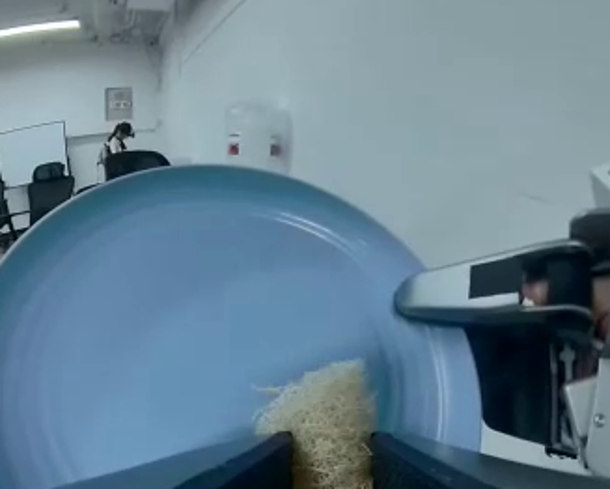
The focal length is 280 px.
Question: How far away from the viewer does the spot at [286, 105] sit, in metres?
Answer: About 1.392 m

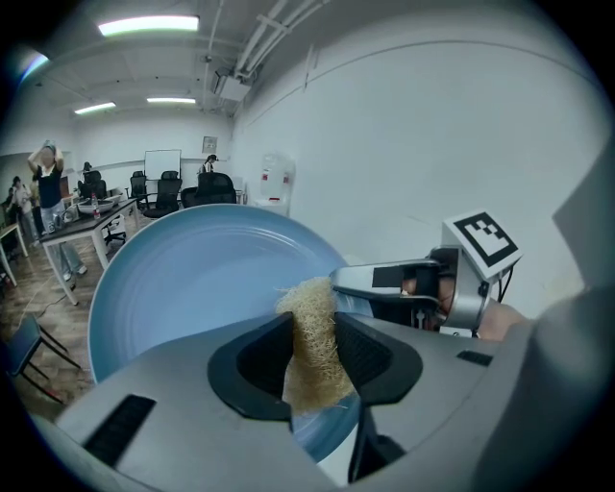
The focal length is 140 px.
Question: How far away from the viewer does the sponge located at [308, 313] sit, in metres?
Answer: About 0.099 m

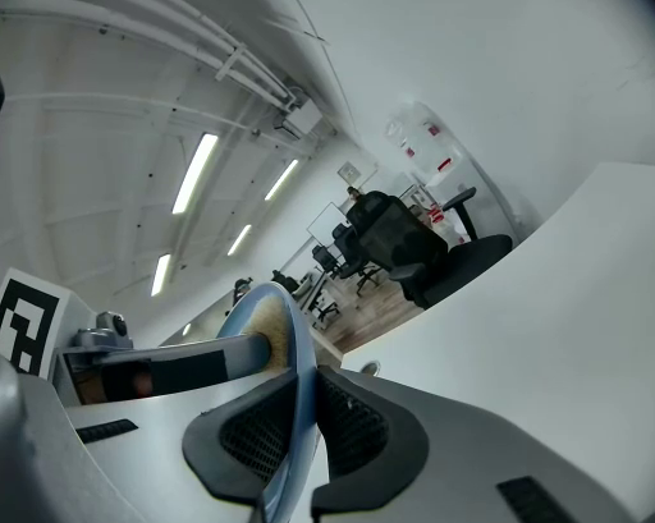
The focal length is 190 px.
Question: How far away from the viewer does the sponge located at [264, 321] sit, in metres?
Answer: About 0.143 m

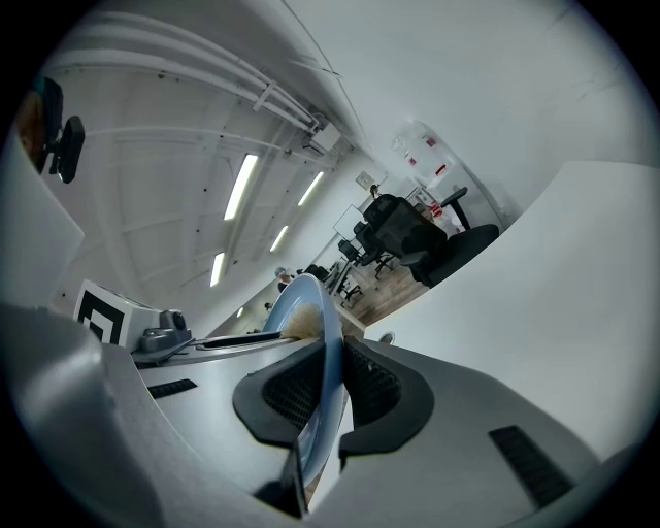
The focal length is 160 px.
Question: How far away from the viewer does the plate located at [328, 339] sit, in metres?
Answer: About 0.096 m

